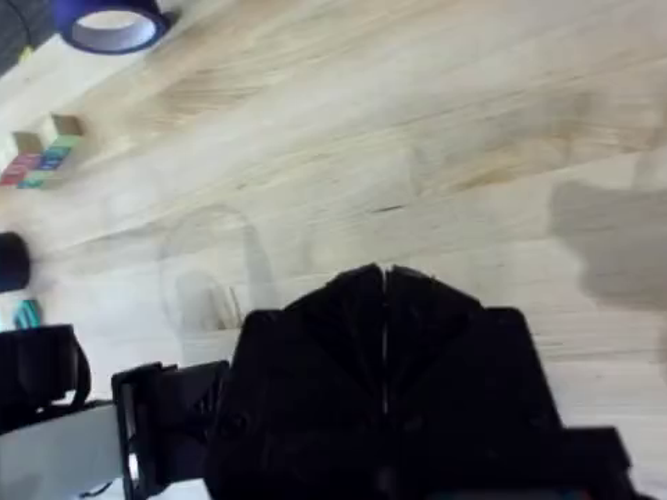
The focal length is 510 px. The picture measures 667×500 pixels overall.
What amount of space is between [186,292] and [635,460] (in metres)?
0.473

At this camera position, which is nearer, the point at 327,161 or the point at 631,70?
the point at 631,70

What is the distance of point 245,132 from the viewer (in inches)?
20.20

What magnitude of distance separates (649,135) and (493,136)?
10.2 cm

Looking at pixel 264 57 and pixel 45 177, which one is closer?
pixel 264 57

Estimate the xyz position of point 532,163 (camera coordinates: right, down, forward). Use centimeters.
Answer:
(14.1, -6.2, 34.8)

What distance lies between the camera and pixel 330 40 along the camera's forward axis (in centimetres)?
43.7

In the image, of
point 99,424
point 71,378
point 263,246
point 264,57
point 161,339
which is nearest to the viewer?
point 99,424

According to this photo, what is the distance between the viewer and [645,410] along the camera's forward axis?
1.073ft

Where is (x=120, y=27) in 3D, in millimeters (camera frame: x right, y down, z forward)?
(-243, -256, 603)

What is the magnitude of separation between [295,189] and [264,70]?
117 mm

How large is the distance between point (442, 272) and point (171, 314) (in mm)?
365

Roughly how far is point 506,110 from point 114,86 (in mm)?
483

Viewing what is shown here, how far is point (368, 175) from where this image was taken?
1.422ft

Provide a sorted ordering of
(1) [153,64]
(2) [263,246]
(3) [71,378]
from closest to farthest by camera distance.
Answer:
(3) [71,378] → (2) [263,246] → (1) [153,64]

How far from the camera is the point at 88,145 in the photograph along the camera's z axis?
68.6 cm

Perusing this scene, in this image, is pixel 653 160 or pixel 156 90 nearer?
pixel 653 160

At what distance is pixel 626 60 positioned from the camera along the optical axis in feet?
0.996

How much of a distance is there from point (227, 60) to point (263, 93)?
5.9 cm

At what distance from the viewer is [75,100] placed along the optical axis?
688 millimetres

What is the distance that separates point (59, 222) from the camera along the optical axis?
0.760 m

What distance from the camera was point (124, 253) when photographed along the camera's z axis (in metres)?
0.672

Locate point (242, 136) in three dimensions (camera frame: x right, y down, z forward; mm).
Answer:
(-90, -113, 517)
